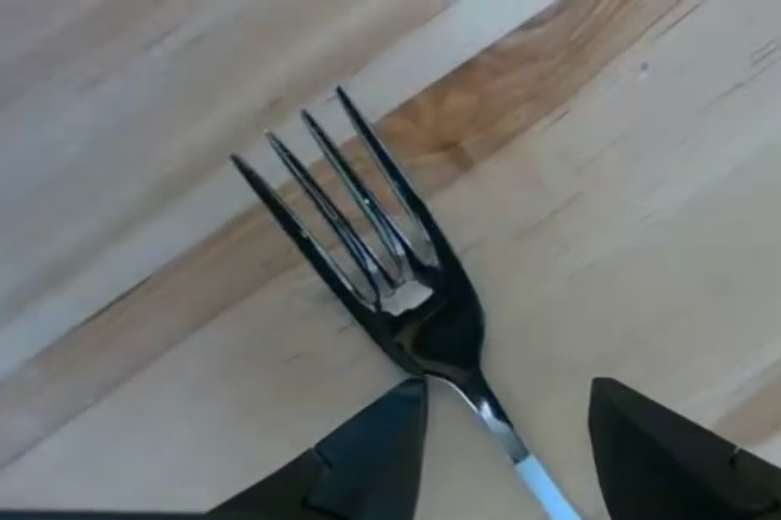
<question>Work out how far the gripper fingertips are from the fork at [409, 290].</question>
<answer>0.033 m</answer>
